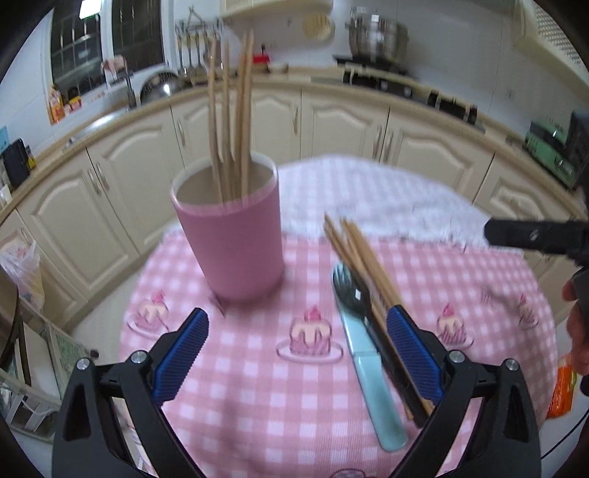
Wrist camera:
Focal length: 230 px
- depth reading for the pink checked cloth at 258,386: 0.153 m.
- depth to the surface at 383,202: 0.311 m.
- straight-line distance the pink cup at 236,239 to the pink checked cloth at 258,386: 0.116 m.
